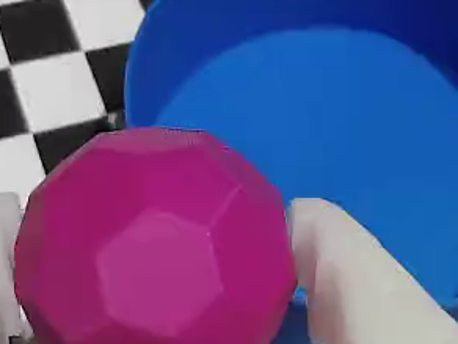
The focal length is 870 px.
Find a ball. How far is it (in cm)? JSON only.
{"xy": [154, 258], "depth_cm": 10.0}
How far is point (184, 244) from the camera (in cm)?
10.1
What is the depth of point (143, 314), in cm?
9.9
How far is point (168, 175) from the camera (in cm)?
10.7
